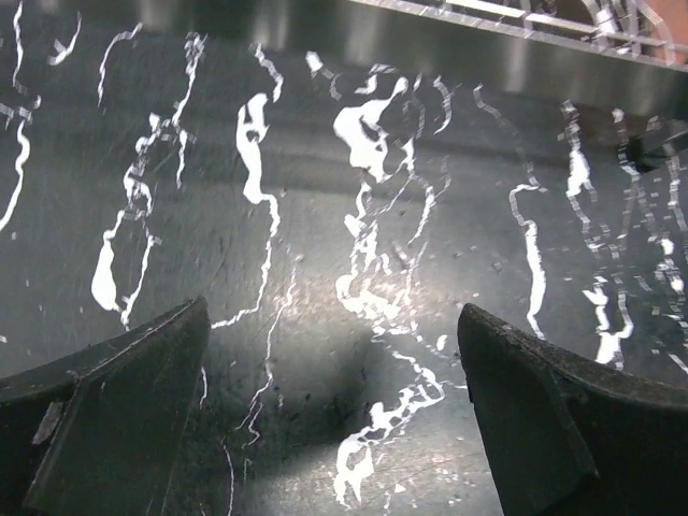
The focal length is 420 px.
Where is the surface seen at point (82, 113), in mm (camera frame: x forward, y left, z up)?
(176, 107, 62)

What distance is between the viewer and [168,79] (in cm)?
18.7

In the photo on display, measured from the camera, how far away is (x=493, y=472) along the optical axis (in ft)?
0.38

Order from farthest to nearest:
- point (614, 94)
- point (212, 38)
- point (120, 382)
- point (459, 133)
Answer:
point (459, 133) > point (212, 38) > point (614, 94) > point (120, 382)

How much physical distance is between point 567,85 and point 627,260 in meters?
0.12

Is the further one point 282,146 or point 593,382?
point 282,146

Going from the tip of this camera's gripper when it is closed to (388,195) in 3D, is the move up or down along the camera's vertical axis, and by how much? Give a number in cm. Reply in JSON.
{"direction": "up", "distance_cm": 5.0}

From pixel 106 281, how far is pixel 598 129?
26.9cm

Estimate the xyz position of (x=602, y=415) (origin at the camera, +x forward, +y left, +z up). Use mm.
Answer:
(69, -44, -26)

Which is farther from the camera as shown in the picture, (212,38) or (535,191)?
(535,191)

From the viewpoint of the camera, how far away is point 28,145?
0.552 feet

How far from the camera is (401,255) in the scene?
19.8 centimetres

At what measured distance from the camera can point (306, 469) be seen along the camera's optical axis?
16.9 cm

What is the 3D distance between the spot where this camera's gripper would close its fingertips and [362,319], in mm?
41

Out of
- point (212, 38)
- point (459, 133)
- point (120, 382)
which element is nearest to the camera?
point (120, 382)

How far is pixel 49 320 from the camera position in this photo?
0.16 m

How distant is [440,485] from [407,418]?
3.2 cm

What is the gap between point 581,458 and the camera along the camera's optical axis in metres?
0.07

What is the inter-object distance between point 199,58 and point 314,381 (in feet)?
0.51

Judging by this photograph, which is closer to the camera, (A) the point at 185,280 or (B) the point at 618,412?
(B) the point at 618,412

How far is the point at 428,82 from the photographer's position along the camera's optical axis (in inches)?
8.68

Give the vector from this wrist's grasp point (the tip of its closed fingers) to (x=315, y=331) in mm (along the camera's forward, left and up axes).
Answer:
(32, 7, -11)

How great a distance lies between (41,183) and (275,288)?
0.336 feet

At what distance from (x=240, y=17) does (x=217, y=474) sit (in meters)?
0.20

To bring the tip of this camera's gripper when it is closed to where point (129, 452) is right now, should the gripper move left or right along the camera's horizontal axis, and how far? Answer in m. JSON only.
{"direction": "left", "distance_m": 0.046}

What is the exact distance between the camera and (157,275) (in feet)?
0.56

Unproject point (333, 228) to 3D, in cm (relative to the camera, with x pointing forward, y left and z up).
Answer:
(19.2, 0.1, 1.5)
